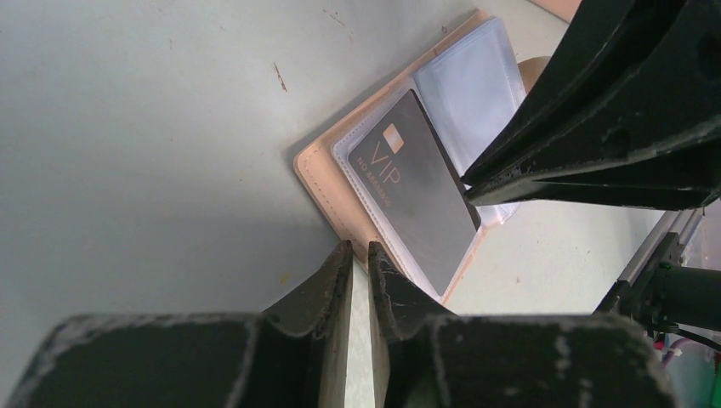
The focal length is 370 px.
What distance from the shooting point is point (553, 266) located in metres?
0.273

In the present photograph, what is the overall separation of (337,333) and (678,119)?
0.280ft

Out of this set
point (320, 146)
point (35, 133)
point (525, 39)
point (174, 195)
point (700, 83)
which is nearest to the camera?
point (700, 83)

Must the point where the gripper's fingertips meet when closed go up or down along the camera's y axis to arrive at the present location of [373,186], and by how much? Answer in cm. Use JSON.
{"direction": "up", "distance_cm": 2.5}

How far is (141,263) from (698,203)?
0.586ft

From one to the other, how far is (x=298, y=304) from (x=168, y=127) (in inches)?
2.80

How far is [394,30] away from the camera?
0.172m

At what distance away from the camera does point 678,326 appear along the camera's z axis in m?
0.400

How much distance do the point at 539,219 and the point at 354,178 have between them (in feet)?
0.571

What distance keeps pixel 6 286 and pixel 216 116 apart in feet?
0.233

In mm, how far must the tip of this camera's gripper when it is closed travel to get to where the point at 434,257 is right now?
45

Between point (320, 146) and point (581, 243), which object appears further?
point (581, 243)

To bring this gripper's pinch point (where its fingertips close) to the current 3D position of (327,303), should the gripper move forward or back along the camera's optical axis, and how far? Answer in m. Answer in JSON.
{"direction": "back", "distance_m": 0.065}

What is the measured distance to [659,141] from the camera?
7.9 centimetres

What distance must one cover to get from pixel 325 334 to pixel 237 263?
2.89 inches

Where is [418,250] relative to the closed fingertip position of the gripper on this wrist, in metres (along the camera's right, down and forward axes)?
(0.027, 0.003, 0.018)

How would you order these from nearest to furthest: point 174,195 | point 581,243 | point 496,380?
point 496,380 → point 174,195 → point 581,243

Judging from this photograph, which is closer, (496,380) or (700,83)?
(496,380)

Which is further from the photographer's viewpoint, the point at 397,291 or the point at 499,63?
the point at 499,63

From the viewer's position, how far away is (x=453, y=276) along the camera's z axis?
185 mm

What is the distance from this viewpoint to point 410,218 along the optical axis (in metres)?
0.163

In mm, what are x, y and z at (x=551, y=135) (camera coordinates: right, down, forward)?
(60, -22, 116)

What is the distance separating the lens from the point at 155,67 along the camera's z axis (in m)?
0.110

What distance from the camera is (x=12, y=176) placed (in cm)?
9.0

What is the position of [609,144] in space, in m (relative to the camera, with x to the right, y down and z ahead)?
(0.064, -0.016, 0.094)

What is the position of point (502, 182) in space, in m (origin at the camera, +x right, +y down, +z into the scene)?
(0.053, -0.009, 0.139)

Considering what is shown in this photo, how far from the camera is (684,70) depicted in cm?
7.0
